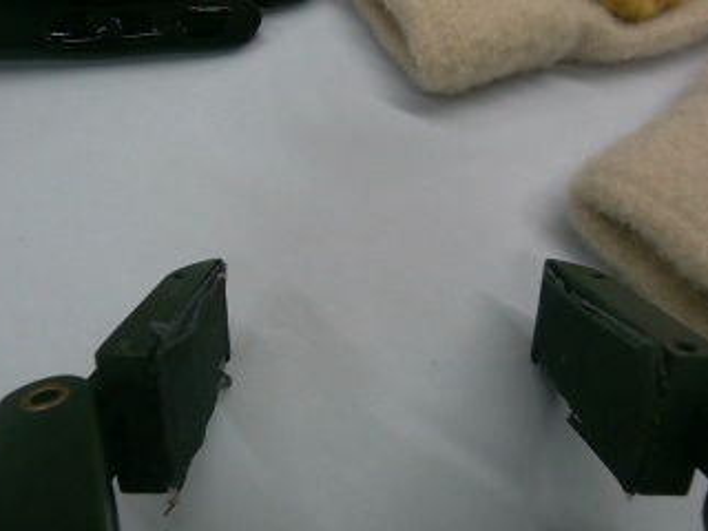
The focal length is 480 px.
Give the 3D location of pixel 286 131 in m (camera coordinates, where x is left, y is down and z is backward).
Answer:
(0.020, -0.039, -0.141)

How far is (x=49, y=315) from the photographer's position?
0.362 ft

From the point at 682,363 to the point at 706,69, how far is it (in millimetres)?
123

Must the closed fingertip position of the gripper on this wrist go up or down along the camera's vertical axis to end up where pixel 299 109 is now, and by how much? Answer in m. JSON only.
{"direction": "up", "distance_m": 0.054}

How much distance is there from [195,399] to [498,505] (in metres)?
0.062

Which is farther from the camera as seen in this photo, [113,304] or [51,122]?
[51,122]

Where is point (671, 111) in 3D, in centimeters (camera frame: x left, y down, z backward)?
(-8.2, -4.0, -12.5)

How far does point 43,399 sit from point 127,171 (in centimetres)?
8.6

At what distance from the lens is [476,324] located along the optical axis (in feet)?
0.368

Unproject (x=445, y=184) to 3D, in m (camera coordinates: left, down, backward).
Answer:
(-0.025, -0.022, -0.132)

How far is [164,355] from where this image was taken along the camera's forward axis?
0.207 ft

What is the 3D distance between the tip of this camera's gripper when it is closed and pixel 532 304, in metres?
0.036

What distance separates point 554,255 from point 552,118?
4.9 centimetres

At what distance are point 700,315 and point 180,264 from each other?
119mm

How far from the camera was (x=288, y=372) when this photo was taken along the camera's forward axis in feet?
0.345

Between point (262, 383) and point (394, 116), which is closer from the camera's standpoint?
point (262, 383)

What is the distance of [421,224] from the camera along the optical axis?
0.125 metres

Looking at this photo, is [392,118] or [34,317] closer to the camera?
[34,317]

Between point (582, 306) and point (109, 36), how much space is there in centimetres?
15.4

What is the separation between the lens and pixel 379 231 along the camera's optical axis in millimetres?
124

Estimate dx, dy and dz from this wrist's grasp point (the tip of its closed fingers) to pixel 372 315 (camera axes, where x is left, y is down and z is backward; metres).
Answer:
(0.002, 0.005, 0.000)

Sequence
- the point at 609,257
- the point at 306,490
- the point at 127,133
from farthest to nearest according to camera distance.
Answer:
the point at 127,133 > the point at 609,257 > the point at 306,490

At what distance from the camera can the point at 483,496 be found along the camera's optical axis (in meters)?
0.095

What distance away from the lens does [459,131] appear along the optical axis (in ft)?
0.466

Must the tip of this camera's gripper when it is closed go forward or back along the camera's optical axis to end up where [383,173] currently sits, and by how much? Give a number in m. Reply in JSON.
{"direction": "forward", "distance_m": 0.021}

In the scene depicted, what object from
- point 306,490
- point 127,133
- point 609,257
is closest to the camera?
point 306,490

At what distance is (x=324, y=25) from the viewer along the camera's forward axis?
16.5cm
